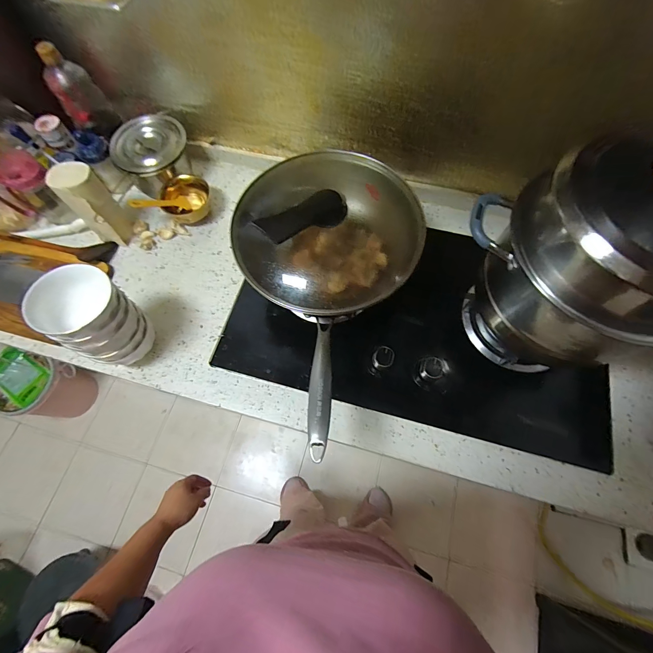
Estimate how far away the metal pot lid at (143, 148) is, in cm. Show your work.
Endpoints: (109, 144), (186, 144)
Physical size ≈ 17.9 cm
Size in the image = 186 - 109 = 77 px
Focal length ≈ 330 px
Depth = focal length · physical size / size in the image = 330 · 17.9 / 77 = 76.7 cm
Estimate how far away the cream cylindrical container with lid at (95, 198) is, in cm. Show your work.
Endpoints: (56, 164), (131, 240)
Physical size ≈ 22.6 cm
Size in the image = √((131 - 56)² + (240 - 164)²) = 107 px
Depth = focal length · physical size / size in the image = 330 · 22.6 / 107 = 69.7 cm
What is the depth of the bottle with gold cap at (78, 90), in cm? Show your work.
Endpoints: (37, 42), (110, 137)
Physical size ≈ 26.1 cm
Size in the image = √((110 - 37)² + (137 - 42)²) = 120 px
Depth = focal length · physical size / size in the image = 330 · 26.1 / 120 = 71.8 cm
